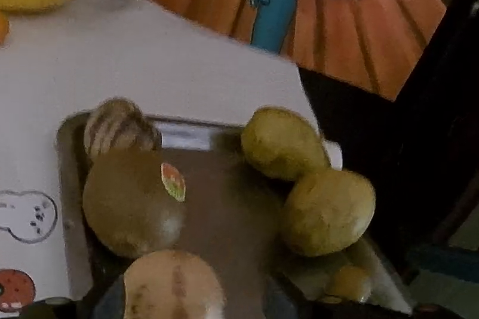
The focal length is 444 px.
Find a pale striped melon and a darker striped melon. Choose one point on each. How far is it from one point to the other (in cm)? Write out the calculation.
Pale striped melon: at (169, 313), depth ≈ 16.6 cm
Darker striped melon: at (119, 127), depth ≈ 26.1 cm
Offset in the image plane ≈ 8.9 cm
Depth offset = 26.1 - 16.6 = 9.5 cm
Total distance = √(offset in the image plane² + depth offset²) = √(8.9² + 9.5²) = 13.0 cm
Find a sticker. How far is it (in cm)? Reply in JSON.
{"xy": [172, 182], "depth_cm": 23.0}
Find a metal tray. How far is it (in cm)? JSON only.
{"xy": [238, 220], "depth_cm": 29.1}
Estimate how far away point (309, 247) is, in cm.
25.9
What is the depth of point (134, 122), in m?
0.27
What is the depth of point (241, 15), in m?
0.81
